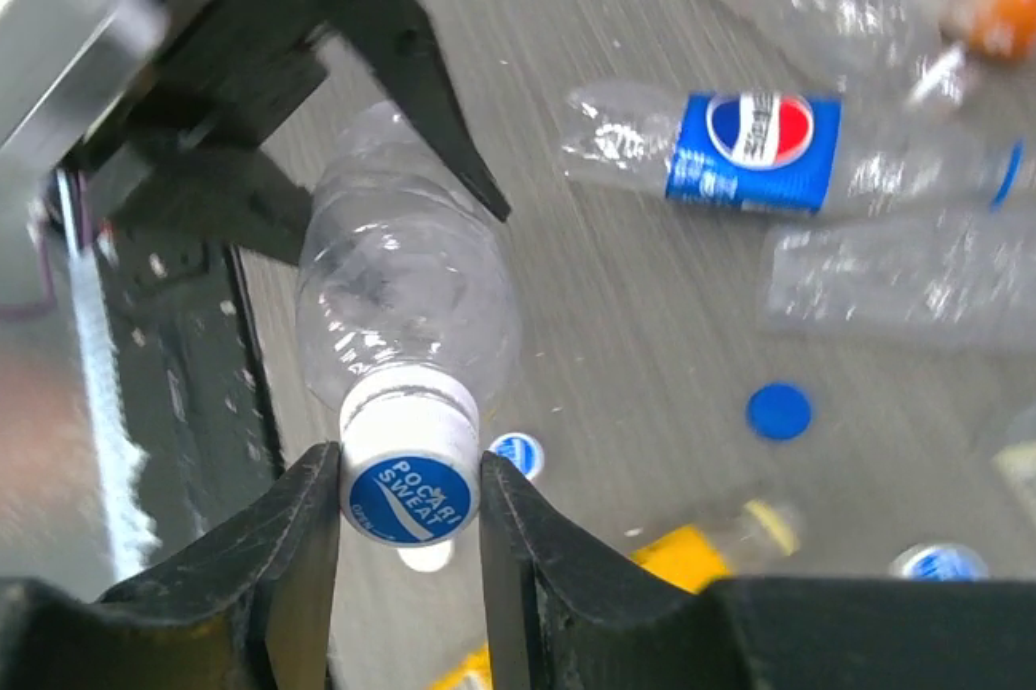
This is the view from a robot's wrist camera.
To centre the blue cap at [779, 411], which direction would be counterproductive to pan, left or right?
left
Is a small rightward camera yaw a good way to centre the blue cap at [779, 411]?
yes
If an ultrasonic sensor beside the lens pinged both, which echo would return first: the blue-and-white bottle cap at [407, 411] or the blue cap at [779, 411]?
the blue-and-white bottle cap
Would the blue cap at [779, 411] need a longer hook than the blue-and-white bottle cap at [407, 411] to pull it in to the camera?
yes
